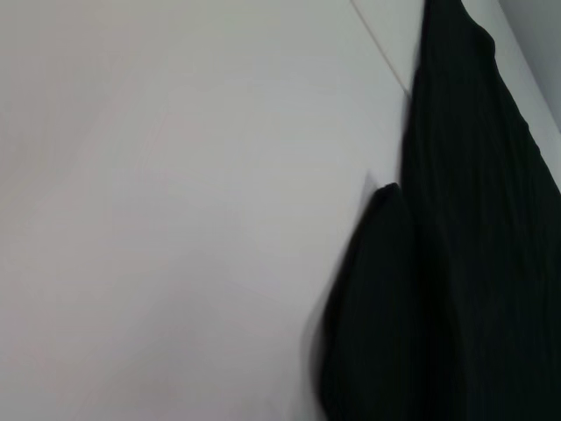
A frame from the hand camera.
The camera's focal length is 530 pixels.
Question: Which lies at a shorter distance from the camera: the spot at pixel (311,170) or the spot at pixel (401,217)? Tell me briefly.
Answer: The spot at pixel (311,170), I think.

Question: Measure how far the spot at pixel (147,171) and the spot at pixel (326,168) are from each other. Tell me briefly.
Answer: Looks like 4.3 in.

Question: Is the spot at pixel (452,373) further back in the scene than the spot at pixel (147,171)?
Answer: Yes

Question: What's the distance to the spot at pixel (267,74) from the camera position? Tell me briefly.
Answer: I'd estimate 9.1 in.

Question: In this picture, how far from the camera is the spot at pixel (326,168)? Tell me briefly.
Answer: Estimated at 9.7 in.

